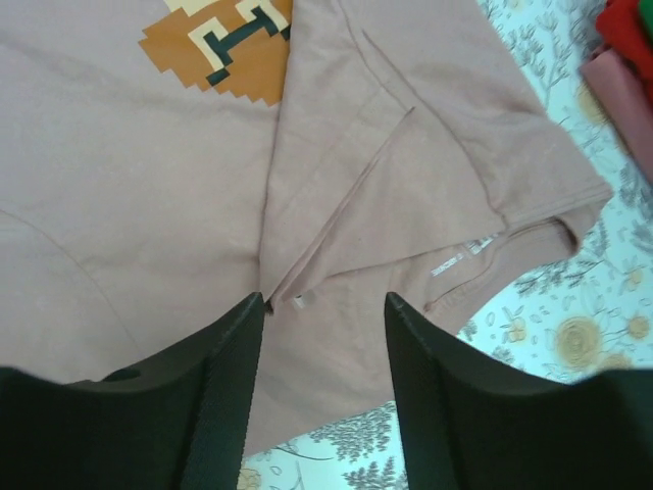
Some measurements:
Question: Which is closer to the camera if you compare the point at (106,40) and the point at (553,328)?
Answer: point at (106,40)

Question: Which is closer to the camera if you compare the point at (617,158) and the point at (32,306)?
Answer: point at (32,306)

Question: Which is closer to the camera if you compare the point at (613,154) and the point at (130,276)?
Answer: point at (130,276)

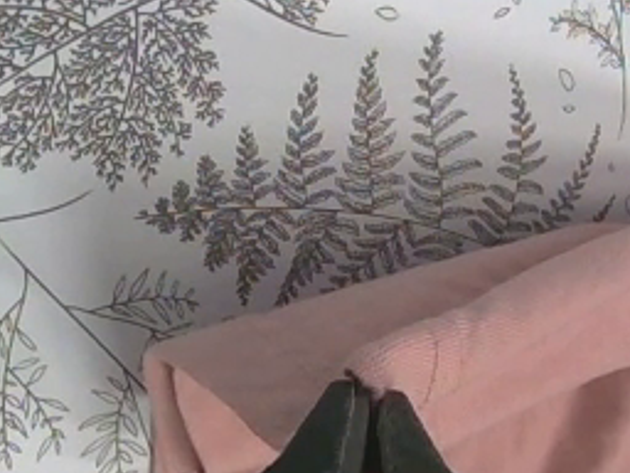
Question: Which is closer to the camera if you compare the point at (77,168) and the point at (609,279)?
Answer: point at (77,168)

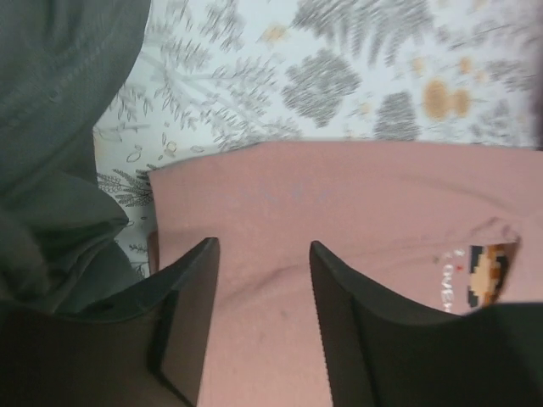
Question: Which is closer to the camera if you compare the point at (462,241) and the point at (320,359)?
Answer: point at (320,359)

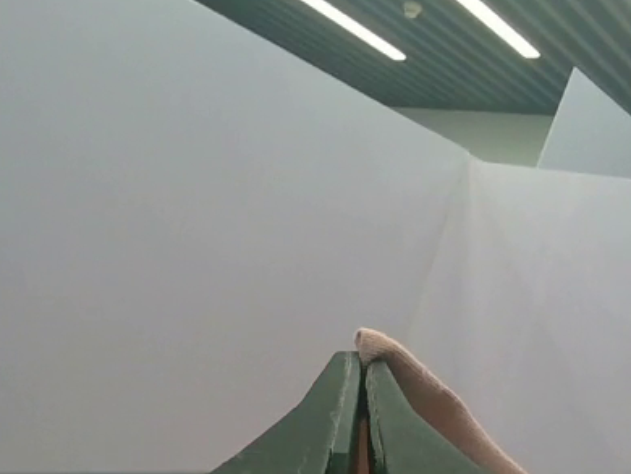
Question: Which is closer to the camera if you compare the point at (546,426) and the point at (445,107)?
Answer: point at (546,426)

